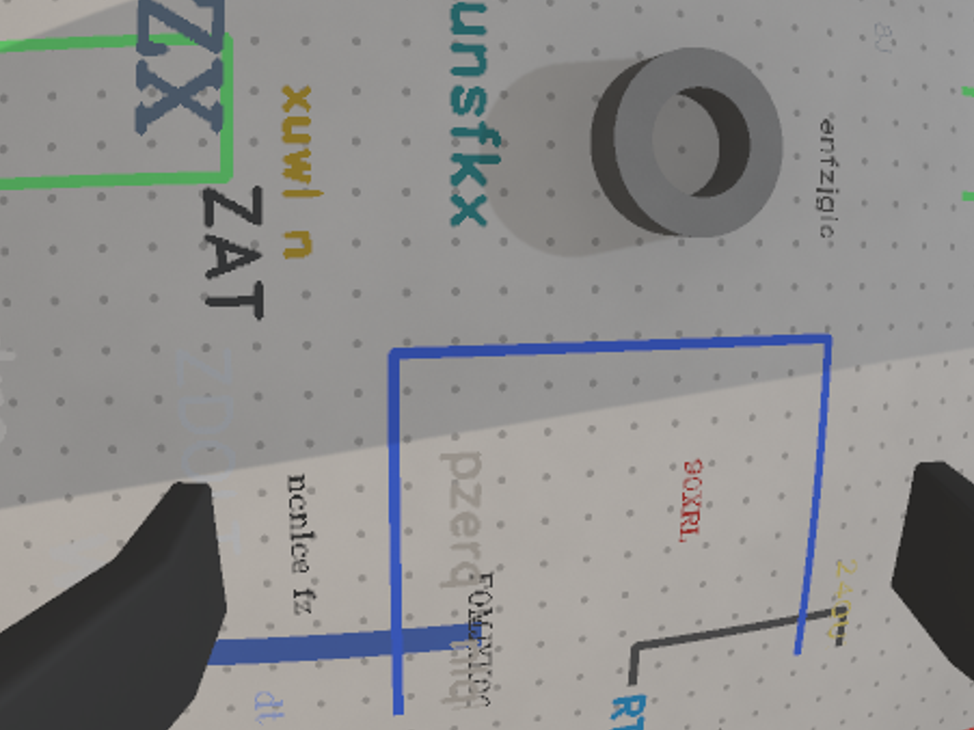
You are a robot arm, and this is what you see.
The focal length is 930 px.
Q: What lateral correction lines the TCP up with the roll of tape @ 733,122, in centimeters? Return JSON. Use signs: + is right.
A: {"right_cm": 6.9}
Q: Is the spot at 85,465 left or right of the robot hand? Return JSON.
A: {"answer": "left"}
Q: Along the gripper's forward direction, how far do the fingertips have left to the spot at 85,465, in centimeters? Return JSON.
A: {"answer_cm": 12.2}
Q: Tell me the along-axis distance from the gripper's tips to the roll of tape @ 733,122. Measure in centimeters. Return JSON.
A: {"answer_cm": 16.4}
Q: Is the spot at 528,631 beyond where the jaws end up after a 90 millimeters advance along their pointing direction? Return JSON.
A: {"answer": true}
